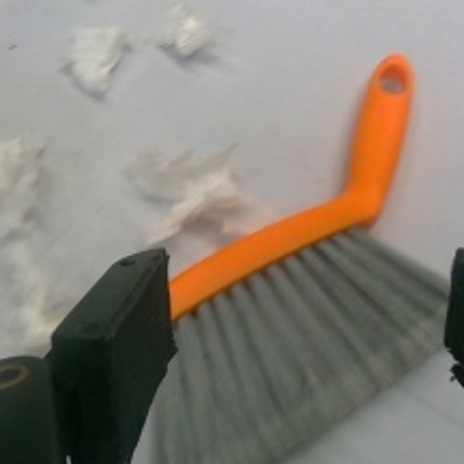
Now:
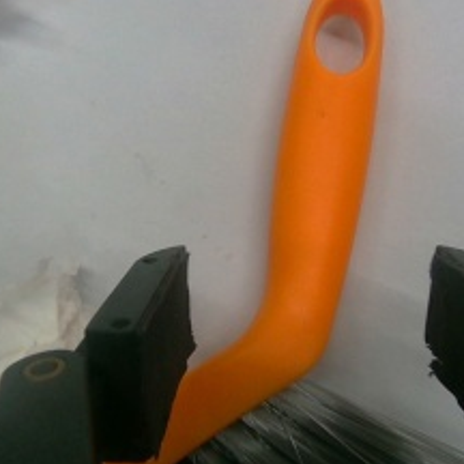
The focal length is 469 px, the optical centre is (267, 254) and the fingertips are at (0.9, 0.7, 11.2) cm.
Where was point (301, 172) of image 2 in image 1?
[369, 134]
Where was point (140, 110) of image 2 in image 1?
[275, 106]
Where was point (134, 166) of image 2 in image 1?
[269, 130]
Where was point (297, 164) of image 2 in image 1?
[367, 131]
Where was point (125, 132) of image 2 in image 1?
[265, 114]
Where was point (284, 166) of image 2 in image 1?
[359, 132]
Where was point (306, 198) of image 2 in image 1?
[371, 145]
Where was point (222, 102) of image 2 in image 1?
[322, 109]
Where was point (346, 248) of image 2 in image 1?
[391, 174]
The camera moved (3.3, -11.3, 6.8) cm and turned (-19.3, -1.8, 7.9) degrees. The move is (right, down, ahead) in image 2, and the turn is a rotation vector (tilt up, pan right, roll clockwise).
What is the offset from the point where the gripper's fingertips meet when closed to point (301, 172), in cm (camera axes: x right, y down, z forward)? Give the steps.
Same point in image 1: (369, 134)
Lens distortion: small
With the camera's turn undone = (369, 134) rotated by (19.3, 1.8, -7.9) degrees = (371, -77)
Shift in y = -77 − 172 = -249 px
Pixels from centre = -77 − 254 = -331 px
Depth = (focal length × move down − pixels from centre × move ahead) / shift = (469 × (-11.3) − (-331) × 6.8) / (-249) = (-5299.7 − (-2250.8)) / (-249) = -3048.9 / (-249) = 12.2 cm
Right of the camera = (x − centre x) × depth / focal length = (301 − 267) × 12.2 / 469 = 0.9 cm
Down from the camera = (y − centre y) × depth / focal length = (172 − 254) × 12.2 / 469 = -2.1 cm
From the fingertips = (right, down, depth) − fingertips = (0.9, -2.1, 12.2) − (0.9, 0.7, 11.2) = (0.0, -2.8, 1.0) cm
Would closing now pinch that exact spot? no
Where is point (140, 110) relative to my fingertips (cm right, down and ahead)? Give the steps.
Same point in image 1: (275, 106)
Lens distortion: small
With the camera's turn undone = (275, 106) rotated by (19.3, 1.8, -7.9) degrees = (256, -97)
Shift in y = -97 − 110 = -207 px
Pixels from centre = -97 − 254 = -351 px
Depth = (focal length × move down − pixels from centre × move ahead) / shift = (469 × (-11.3) − (-351) × 6.8) / (-207) = (-5299.7 − (-2386.8)) / (-207) = -2912.9 / (-207) = 14.1 cm
Right of the camera = (x − centre x) × depth / focal length = (140 − 267) × 14.1 / 469 = -3.8 cm
Down from the camera = (y − centre y) × depth / focal length = (110 − 254) × 14.1 / 469 = -4.3 cm
From the fingertips = (right, down, depth) − fingertips = (-3.8, -4.3, 14.1) − (0.9, 0.7, 11.2) = (-4.7, -5.0, 2.9) cm
Would closing now pinch that exact spot? no
